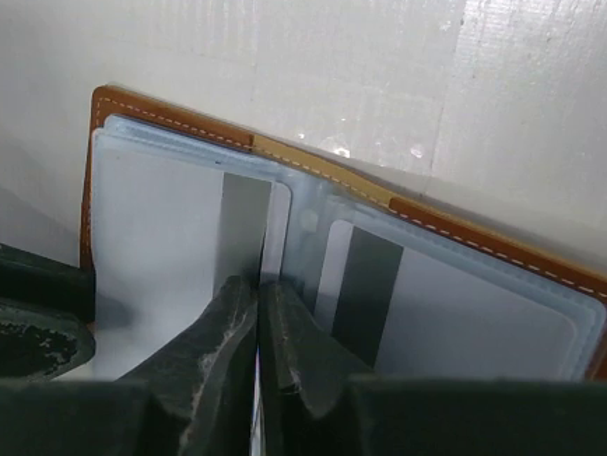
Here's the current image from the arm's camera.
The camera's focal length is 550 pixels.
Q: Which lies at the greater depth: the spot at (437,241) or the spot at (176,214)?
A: the spot at (176,214)
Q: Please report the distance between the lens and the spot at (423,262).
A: 12.2 cm
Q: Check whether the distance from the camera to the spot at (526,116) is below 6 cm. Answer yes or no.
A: no
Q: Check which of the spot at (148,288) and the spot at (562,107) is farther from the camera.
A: the spot at (148,288)
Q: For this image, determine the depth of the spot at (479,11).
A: 11.2 cm
